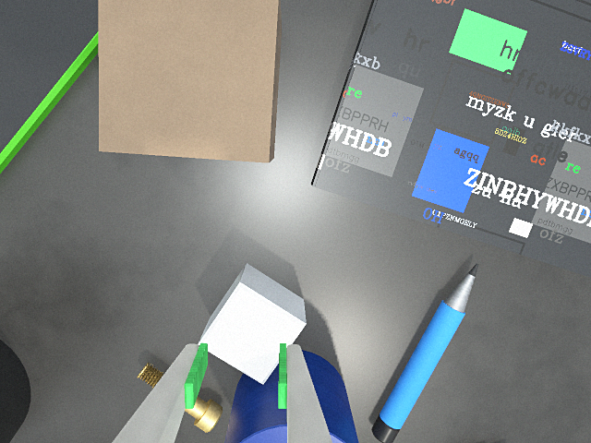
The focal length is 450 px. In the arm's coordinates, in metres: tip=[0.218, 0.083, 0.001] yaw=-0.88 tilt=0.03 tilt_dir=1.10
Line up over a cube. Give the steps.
Cube: pixel (254, 323)
Where the gripper would land: (255, 299)
Gap right in the picture ≈ 0.000 m
Gap up in the picture ≈ -0.009 m
Picture right, in the arm's axes = (cos(yaw), sin(yaw)) = (cos(-0.88), sin(-0.88)) = (0.637, -0.771)
Picture up, in the arm's axes = (-sin(yaw), cos(yaw)) = (0.771, 0.637)
Move = gap right × picture right + gap up × picture up = 0.000 × (0.637, -0.771) + (-0.009) × (0.771, 0.637) = (-0.007, -0.006) m
Target = tip + move = (0.218, 0.083) + (-0.007, -0.006) = (0.211, 0.077) m
Distance to move = √((-0.007)² + (-0.006)²) = 0.009 m
Lined up before moving (within 0.02 m)? 0.009 < 0.02, so yes
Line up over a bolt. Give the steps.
Bolt: pixel (201, 409)
Where the gripper would land: (255, 299)
Gap right in the picture ≈ -0.024 m
Gap up in the picture ≈ -0.058 m
Picture right, in the arm's axes = (cos(yaw), sin(yaw)) = (cos(-0.88), sin(-0.88)) = (0.637, -0.771)
Picture up, in the arm's axes = (-sin(yaw), cos(yaw)) = (0.771, 0.637)
Move = gap right × picture right + gap up × picture up = -0.024 × (0.637, -0.771) + (-0.058) × (0.771, 0.637) = (-0.060, -0.018) m
Target = tip + move = (0.218, 0.083) + (-0.060, -0.018) = (0.158, 0.065) m
Distance to move = √((-0.060)² + (-0.018)²) = 0.063 m
Lined up before moving (within 0.02 m)? 0.063 ≥ 0.02, so no
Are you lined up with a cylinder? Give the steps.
Cylinder: pixel (271, 421)
Where the gripper would land: (255, 299)
Gap right in the picture ≈ 0.008 m
Gap up in the picture ≈ -0.035 m
Picture right, in the arm's axes = (cos(yaw), sin(yaw)) = (cos(-0.88), sin(-0.88)) = (0.637, -0.771)
Picture up, in the arm's axes = (-sin(yaw), cos(yaw)) = (0.771, 0.637)
Move = gap right × picture right + gap up × picture up = 0.008 × (0.637, -0.771) + (-0.035) × (0.771, 0.637) = (-0.022, -0.028) m
Target = tip + move = (0.218, 0.083) + (-0.022, -0.028) = (0.196, 0.055) m
Distance to move = √((-0.022)² + (-0.028)²) = 0.036 m
Lined up (within 0.02 m)? 0.036 ≥ 0.02, so no
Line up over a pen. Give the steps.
Pen: pixel (423, 361)
Where the gripper would land: (255, 299)
Gap right in the picture ≈ 0.071 m
Gap up in the picture ≈ -0.034 m
Picture right, in the arm's axes = (cos(yaw), sin(yaw)) = (cos(-0.88), sin(-0.88)) = (0.637, -0.771)
Picture up, in the arm's axes = (-sin(yaw), cos(yaw)) = (0.771, 0.637)
Move = gap right × picture right + gap up × picture up = 0.071 × (0.637, -0.771) + (-0.034) × (0.771, 0.637) = (0.019, -0.076) m
Target = tip + move = (0.218, 0.083) + (0.019, -0.076) = (0.237, 0.007) m
Distance to move = √(0.019² + (-0.076)²) = 0.078 m
Lined up before moving (within 0.02 m)? 0.078 ≥ 0.02, so no
